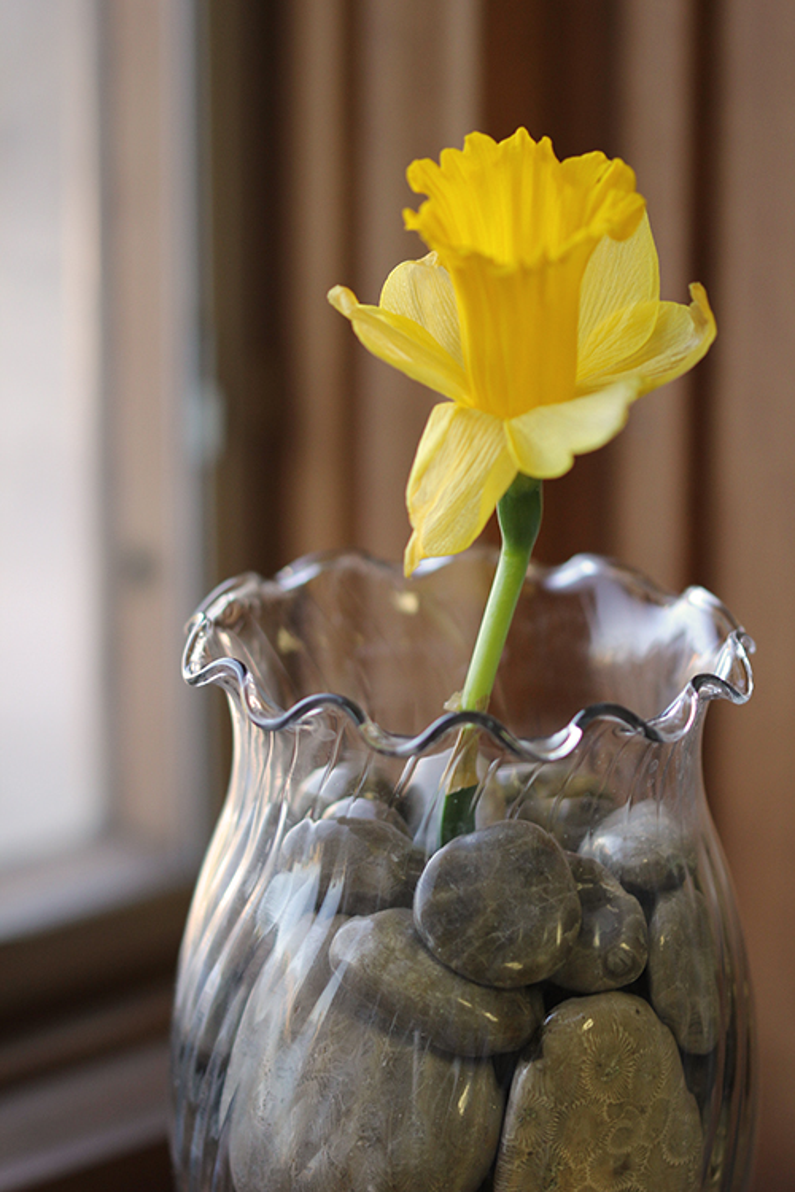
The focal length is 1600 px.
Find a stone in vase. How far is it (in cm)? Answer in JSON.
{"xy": [428, 989], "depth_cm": 24.6}
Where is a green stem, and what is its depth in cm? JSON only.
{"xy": [490, 646], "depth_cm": 26.9}
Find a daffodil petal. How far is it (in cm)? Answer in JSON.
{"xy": [455, 480], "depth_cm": 25.5}
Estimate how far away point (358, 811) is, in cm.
26.5
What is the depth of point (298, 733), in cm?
26.9
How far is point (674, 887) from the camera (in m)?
0.27
